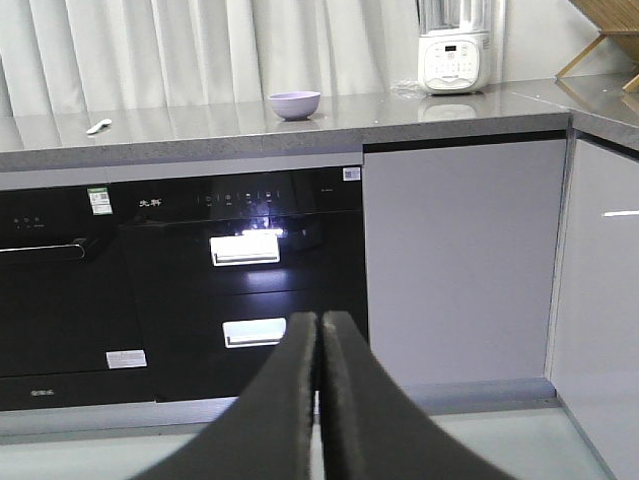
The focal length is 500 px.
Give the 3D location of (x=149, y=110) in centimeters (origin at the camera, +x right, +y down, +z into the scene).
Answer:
(-55.4, -42.4, 164.7)

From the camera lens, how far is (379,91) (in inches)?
66.79

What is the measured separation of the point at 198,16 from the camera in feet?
5.260

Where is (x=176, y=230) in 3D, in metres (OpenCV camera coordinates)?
(-0.342, -0.022, 1.218)

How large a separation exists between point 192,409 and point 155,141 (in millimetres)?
759

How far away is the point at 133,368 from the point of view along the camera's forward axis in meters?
1.371

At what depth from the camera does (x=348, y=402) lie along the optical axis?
80 millimetres

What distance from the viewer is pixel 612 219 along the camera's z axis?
3.256ft

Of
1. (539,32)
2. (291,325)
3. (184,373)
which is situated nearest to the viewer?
(291,325)

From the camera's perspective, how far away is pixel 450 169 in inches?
45.46

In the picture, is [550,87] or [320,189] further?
[550,87]

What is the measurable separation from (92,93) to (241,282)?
92.9 cm

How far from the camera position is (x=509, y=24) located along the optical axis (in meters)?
1.618

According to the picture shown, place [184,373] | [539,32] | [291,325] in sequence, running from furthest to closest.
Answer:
[539,32] → [184,373] → [291,325]

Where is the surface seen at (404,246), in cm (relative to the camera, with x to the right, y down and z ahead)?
(20.6, 1.5, 123.3)

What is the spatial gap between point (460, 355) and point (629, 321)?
1.565ft

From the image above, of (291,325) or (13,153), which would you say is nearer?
(291,325)

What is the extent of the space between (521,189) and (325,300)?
545 millimetres

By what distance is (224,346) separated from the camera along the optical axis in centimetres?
135.0

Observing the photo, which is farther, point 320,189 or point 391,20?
point 391,20

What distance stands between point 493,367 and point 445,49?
2.905 ft

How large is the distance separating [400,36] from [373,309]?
930 millimetres

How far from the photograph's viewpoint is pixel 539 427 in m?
1.365
